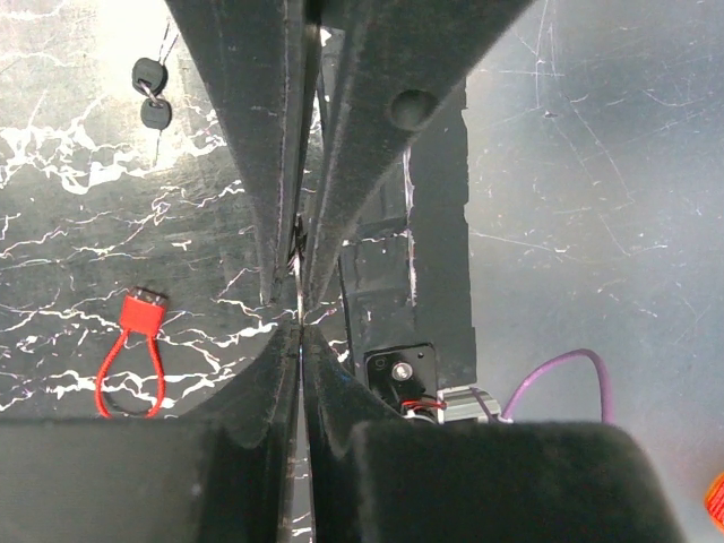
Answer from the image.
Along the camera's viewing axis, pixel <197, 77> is fifteen inches out.
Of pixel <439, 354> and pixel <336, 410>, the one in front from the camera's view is pixel <336, 410>.
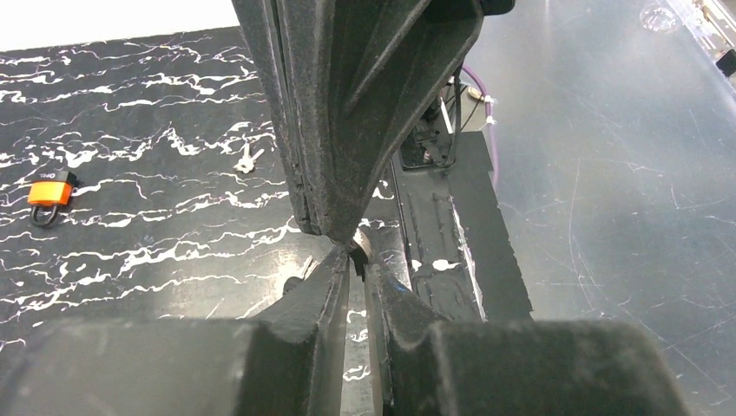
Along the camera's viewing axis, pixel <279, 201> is eighteen inches out.
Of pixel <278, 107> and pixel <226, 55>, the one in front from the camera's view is pixel <278, 107>.
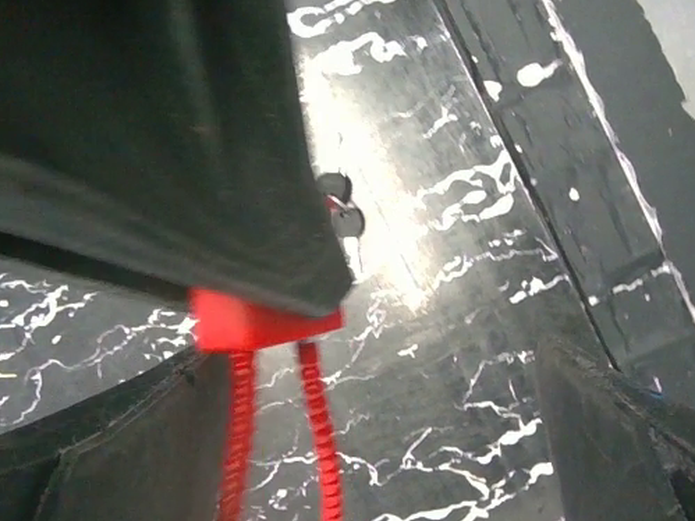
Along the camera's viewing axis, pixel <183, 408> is four inches out.
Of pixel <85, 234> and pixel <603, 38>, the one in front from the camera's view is pixel <85, 234>.
